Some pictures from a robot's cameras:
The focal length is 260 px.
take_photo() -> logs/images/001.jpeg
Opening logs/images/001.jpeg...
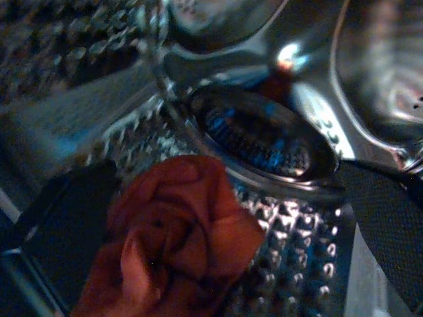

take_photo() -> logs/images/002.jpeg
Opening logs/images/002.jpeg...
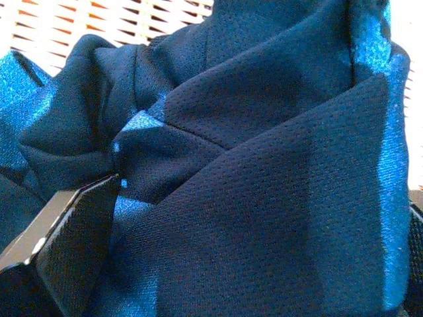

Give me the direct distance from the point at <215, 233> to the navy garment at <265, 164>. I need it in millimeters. 21 mm
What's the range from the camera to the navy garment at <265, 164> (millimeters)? 58 mm
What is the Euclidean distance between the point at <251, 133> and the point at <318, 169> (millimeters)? 22 mm
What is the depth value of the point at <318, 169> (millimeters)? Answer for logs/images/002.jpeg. 57 mm
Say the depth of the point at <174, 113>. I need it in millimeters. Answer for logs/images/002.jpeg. 74 mm
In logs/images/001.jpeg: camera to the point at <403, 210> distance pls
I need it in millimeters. 68 mm
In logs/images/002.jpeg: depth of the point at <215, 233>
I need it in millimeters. 64 mm
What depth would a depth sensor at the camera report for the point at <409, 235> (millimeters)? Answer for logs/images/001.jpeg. 68 mm
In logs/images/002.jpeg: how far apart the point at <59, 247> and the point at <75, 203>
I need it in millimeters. 12 mm
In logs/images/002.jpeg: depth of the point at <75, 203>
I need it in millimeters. 71 mm
